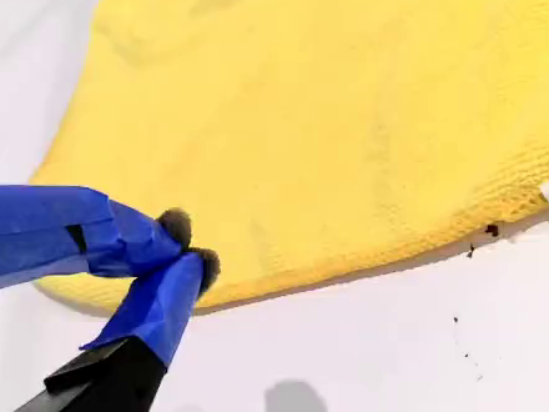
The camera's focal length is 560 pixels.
Give the 3D distance separating point (437, 119) and point (26, 219).
(A) 3 in
(B) 6 in
(C) 8 in
(D) 4 in
Answer: B
what is distance of point (316, 199) to the camera
(A) 8 in
(B) 18 in
(C) 4 in
Answer: A
Please tell me whether point (437, 119) or point (26, 219) is farther from the camera.
(A) point (437, 119)
(B) point (26, 219)
Answer: A
What is the distance between the camera and point (413, 149)?
(A) 12 in
(B) 5 in
(C) 18 in
(D) 8 in
Answer: D
please estimate depth for point (315, 255)
(A) 4 in
(B) 8 in
Answer: B
Which would the camera see as farther away: point (105, 256) or point (478, 358)?
(A) point (478, 358)
(B) point (105, 256)
Answer: A
Estimate the distance that separates point (105, 256) and point (316, 199).
(A) 7 in
(B) 5 in
Answer: B
